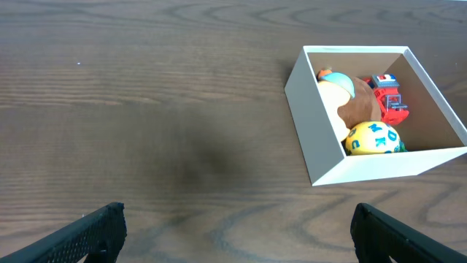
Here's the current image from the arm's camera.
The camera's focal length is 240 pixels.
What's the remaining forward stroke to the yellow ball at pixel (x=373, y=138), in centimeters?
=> 20.8
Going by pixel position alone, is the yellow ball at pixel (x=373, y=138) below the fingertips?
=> no
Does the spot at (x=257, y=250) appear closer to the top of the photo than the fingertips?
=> no
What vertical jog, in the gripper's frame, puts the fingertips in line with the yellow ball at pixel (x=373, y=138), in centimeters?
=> down: 7.3
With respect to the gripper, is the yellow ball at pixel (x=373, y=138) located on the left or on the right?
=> right
